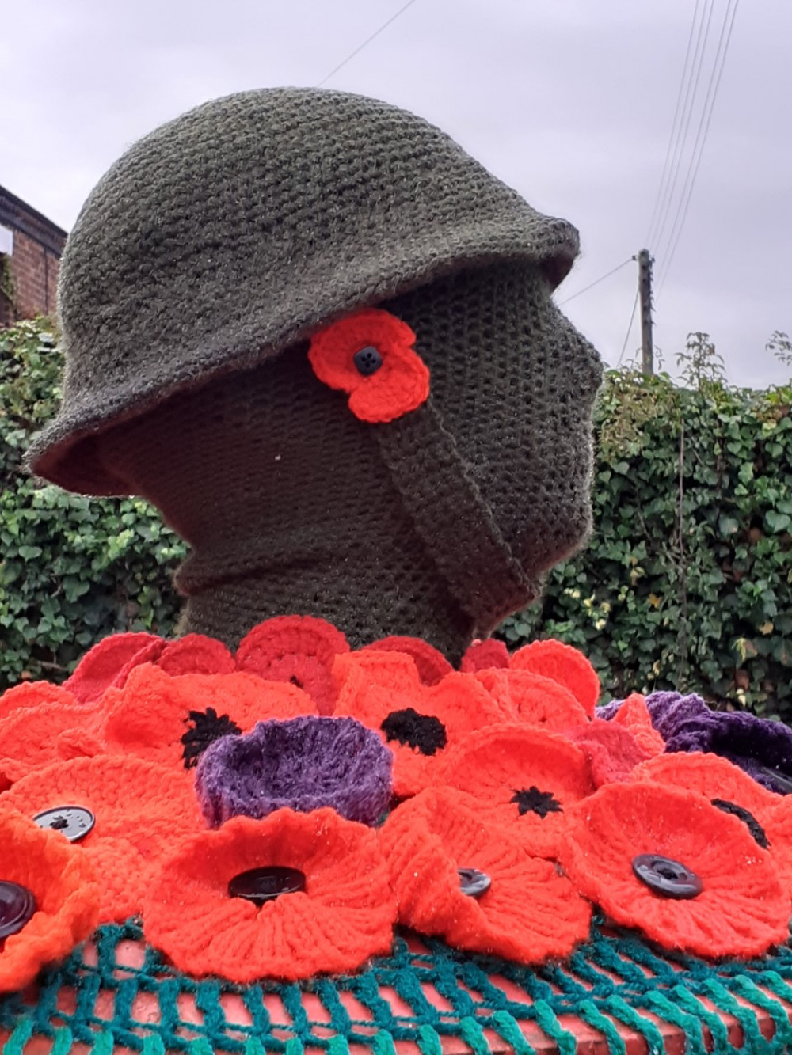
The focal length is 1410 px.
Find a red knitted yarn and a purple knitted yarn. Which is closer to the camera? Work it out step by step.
Red knitted yarn: at (285, 920), depth ≈ 51.3 cm
Purple knitted yarn: at (297, 772), depth ≈ 58.2 cm
Compare the depths: 51.3 < 58.2
Closer to the camera: red knitted yarn
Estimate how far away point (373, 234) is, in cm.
66.4
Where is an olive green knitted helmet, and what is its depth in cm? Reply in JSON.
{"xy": [261, 249], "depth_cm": 66.2}
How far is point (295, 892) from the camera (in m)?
0.528
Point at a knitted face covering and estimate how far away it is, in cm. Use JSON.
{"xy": [385, 483], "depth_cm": 68.0}
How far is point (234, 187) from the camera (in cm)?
66.9
